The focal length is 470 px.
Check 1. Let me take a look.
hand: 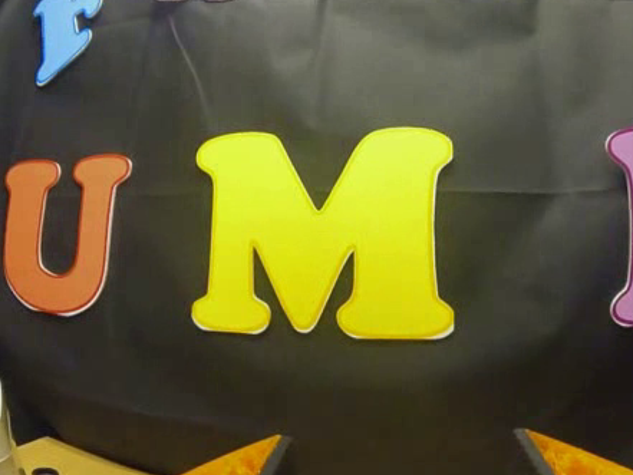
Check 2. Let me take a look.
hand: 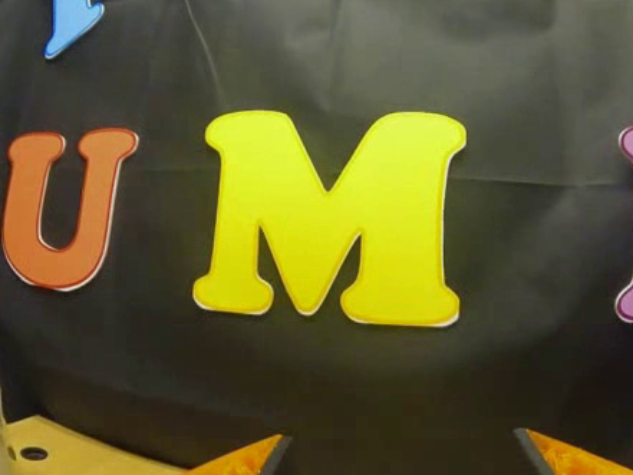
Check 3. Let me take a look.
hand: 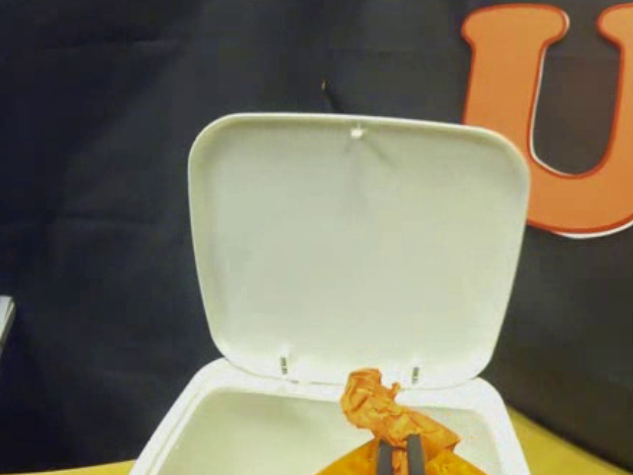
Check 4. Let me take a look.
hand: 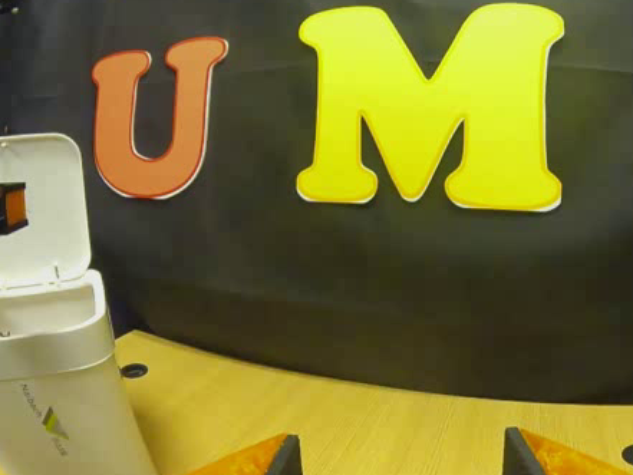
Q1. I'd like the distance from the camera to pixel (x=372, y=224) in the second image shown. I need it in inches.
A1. ~23.2 inches

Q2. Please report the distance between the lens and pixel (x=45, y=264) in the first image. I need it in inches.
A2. ~28.8 inches

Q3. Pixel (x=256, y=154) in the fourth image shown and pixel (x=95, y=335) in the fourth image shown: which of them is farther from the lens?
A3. pixel (x=256, y=154) in the fourth image shown

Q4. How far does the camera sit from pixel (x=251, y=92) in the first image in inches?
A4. ~26.6 inches

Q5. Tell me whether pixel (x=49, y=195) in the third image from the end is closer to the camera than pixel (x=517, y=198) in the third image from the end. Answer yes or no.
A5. no

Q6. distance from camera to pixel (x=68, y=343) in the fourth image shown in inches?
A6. ~14.5 inches

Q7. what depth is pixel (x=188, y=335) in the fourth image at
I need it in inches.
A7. ~34.1 inches

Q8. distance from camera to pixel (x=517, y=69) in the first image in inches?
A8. ~22.7 inches

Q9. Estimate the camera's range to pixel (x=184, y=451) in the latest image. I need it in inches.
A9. ~22.4 inches

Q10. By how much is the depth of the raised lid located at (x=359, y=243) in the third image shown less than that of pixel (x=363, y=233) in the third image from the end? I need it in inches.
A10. 12.5 inches

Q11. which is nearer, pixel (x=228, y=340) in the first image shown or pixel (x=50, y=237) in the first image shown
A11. pixel (x=228, y=340) in the first image shown

